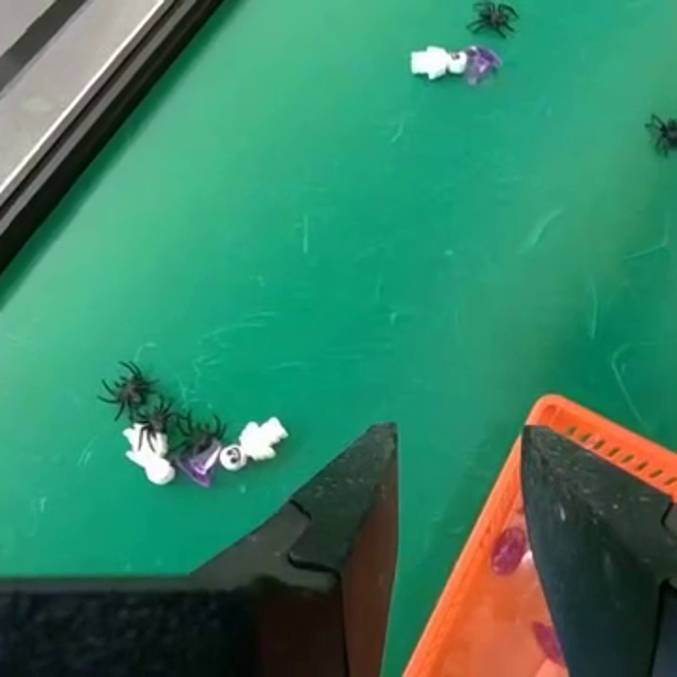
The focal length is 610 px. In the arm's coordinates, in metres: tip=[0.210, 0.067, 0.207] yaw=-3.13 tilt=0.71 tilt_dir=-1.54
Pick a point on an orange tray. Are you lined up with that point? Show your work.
Orange tray: pixel (489, 636)
Spot straight below the gripper: (435, 530)
Offset right in the picture ≈ 0.025 m
Offset up in the picture ≈ -0.049 m
Picture right, in the arm's axes = (cos(yaw), sin(yaw)) = (cos(-3.13), sin(-3.13)) = (-1.000, -0.012)
Picture up, in the arm's axes = (-sin(yaw), cos(yaw)) = (0.012, -1.000)
Move = offset right * picture right + offset up * picture up = 0.025 * (-1.000, -0.012) + (-0.049) * (0.012, -1.000) = (-0.026, 0.049) m
New position = tip + move = (0.210, 0.067) + (-0.026, 0.049) = (0.184, 0.116) m
Distance to move = sqrt((-0.026)^2 + 0.049^2) = 0.055 m
Lined up (within 0.02 m)? 0.055 >= 0.02, so no
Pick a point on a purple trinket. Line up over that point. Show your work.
Purple trinket: pixel (510, 546)
Spot straight below the gripper: (435, 530)
Offset right in the picture ≈ 0.037 m
Offset up in the picture ≈ -0.008 m
Picture right, in the arm's axes = (cos(yaw), sin(yaw)) = (cos(-3.13), sin(-3.13)) = (-1.000, -0.012)
Picture up, in the arm's axes = (-sin(yaw), cos(yaw)) = (0.012, -1.000)
Move = offset right * picture right + offset up * picture up = 0.037 * (-1.000, -0.012) + (-0.008) * (0.012, -1.000) = (-0.037, 0.008) m
New position = tip + move = (0.210, 0.067) + (-0.037, 0.008) = (0.173, 0.075) m
Distance to move = sqrt((-0.037)^2 + 0.008^2) = 0.038 m
Lined up before moving (within 0.02 m)? 0.038 >= 0.02, so no
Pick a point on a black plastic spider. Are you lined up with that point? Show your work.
Black plastic spider: pixel (130, 392)
Spot straight below the gripper: (435, 530)
Offset right in the picture ≈ -0.166 m
Offset up in the picture ≈ 0.074 m
Picture right, in the arm's axes = (cos(yaw), sin(yaw)) = (cos(-3.13), sin(-3.13)) = (-1.000, -0.012)
Picture up, in the arm's axes = (-sin(yaw), cos(yaw)) = (0.012, -1.000)
Move = offset right * picture right + offset up * picture up = -0.166 * (-1.000, -0.012) + 0.074 * (0.012, -1.000) = (0.167, -0.072) m
New position = tip + move = (0.210, 0.067) + (0.167, -0.072) = (0.377, -0.005) m
Distance to move = sqrt(0.167^2 + (-0.072)^2) = 0.182 m
Lined up (within 0.02 m)? 0.182 >= 0.02, so no
